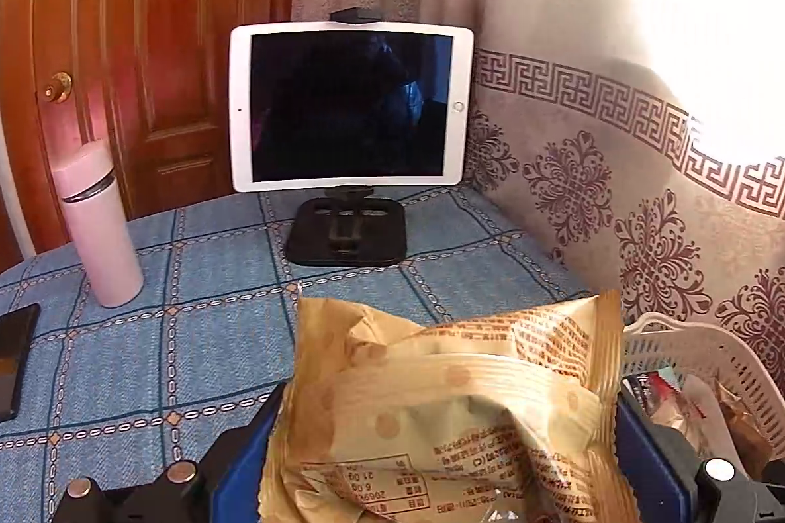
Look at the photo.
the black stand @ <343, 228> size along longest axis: 5 inches
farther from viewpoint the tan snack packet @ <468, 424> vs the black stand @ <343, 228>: The black stand
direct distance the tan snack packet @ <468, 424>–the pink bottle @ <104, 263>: 16 inches
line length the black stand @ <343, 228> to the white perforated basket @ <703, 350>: 15 inches
